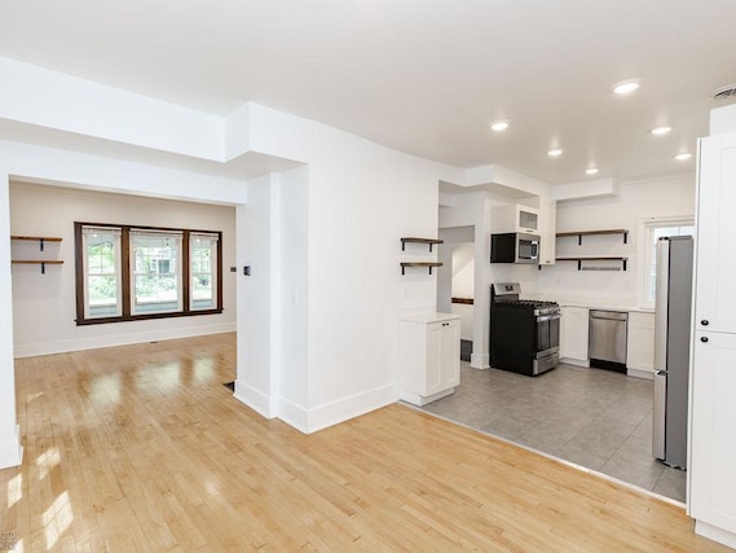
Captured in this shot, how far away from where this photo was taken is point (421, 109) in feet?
10.3

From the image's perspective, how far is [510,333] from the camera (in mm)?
5340

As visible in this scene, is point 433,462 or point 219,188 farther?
point 219,188

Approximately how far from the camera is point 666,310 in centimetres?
292

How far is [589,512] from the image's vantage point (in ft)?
7.81

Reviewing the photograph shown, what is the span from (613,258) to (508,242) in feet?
5.99

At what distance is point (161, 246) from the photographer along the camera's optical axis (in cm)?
712

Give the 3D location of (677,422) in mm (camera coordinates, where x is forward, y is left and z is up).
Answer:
(2940, -2273, -1078)

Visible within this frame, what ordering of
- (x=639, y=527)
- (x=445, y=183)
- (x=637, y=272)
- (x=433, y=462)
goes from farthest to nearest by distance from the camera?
(x=637, y=272), (x=445, y=183), (x=433, y=462), (x=639, y=527)

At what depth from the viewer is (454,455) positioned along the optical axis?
3.04m

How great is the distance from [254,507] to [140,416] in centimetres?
199

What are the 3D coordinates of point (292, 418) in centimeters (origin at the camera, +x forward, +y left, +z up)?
(355, 70, -132)

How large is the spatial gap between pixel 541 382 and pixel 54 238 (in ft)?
23.8

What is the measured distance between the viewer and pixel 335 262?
361cm

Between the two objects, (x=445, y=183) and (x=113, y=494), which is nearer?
(x=113, y=494)

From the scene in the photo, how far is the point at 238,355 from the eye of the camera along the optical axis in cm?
425

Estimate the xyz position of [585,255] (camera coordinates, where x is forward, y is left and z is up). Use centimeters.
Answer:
(624, -342, 33)

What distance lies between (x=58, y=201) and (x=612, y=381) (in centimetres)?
838

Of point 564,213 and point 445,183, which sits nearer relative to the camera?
point 445,183

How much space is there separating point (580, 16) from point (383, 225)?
7.83 ft

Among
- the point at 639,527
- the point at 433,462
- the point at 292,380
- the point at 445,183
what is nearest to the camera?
the point at 639,527

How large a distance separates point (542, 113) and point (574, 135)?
77 cm

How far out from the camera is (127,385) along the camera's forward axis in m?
4.52
